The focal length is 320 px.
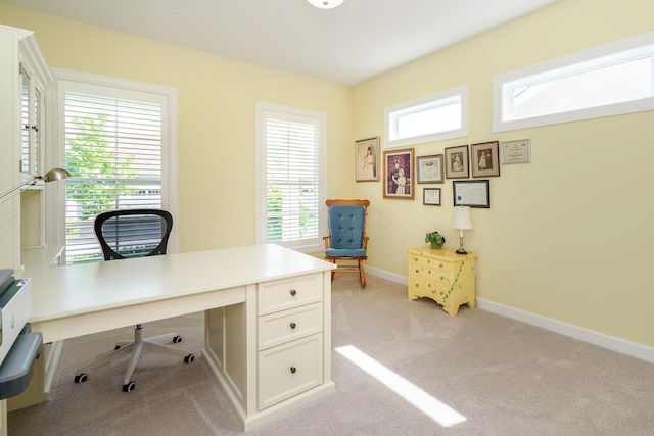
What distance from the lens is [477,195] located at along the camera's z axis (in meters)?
3.48

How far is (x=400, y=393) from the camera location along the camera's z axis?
200 centimetres

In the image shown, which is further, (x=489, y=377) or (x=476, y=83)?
(x=476, y=83)

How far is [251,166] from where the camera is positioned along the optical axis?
165 inches

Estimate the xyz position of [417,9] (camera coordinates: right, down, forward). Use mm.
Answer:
(817, -1882, 2896)

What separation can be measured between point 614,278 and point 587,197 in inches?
26.6

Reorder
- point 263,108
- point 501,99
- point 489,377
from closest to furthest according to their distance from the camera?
1. point 489,377
2. point 501,99
3. point 263,108

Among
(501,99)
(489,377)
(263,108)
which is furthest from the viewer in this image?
(263,108)

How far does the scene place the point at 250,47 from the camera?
3660mm

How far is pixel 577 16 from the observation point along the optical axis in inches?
106

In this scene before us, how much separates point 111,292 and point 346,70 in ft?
13.0

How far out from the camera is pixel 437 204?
12.8ft

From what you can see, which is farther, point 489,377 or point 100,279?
point 489,377

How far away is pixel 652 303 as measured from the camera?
240cm

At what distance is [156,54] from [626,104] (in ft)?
14.4

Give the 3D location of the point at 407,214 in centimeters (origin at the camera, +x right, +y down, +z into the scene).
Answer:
(108, -4, 430)

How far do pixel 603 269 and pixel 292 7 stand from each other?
346 cm

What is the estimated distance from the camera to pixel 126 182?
3412 millimetres

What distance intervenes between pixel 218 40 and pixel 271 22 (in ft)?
2.38

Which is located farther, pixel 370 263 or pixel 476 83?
pixel 370 263

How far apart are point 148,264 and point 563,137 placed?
3418 mm

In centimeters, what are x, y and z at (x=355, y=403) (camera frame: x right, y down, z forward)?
(17, 110, 191)

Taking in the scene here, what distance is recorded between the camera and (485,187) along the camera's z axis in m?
3.39
